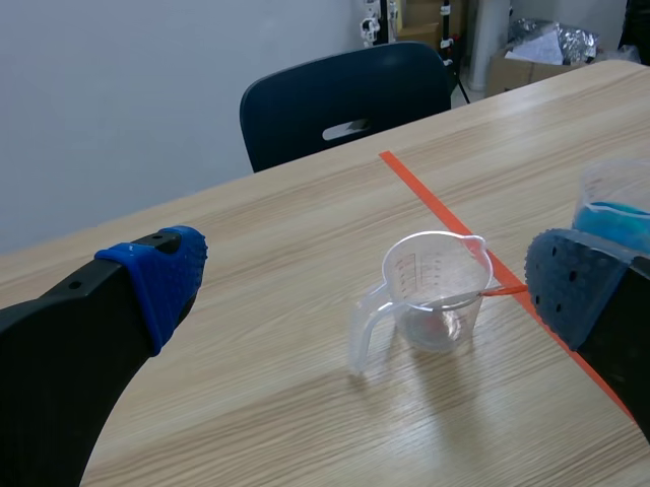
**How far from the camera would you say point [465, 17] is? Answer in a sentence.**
Measured from the camera, point [465, 17] is 2.43 m away.

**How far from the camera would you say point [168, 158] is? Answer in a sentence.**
Measured from the camera, point [168, 158] is 1.15 m away.

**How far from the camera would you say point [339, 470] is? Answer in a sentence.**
Measured from the camera, point [339, 470] is 0.32 m away.

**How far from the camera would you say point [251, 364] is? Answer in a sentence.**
Measured from the camera, point [251, 364] is 0.40 m away.

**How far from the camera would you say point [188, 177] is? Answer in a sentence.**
Measured from the camera, point [188, 177] is 1.22 m away.

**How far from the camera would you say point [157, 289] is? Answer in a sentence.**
Measured from the camera, point [157, 289] is 0.10 m away.

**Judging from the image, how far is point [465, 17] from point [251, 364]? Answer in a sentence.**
The actual distance between point [465, 17] and point [251, 364] is close to 2.71 m.

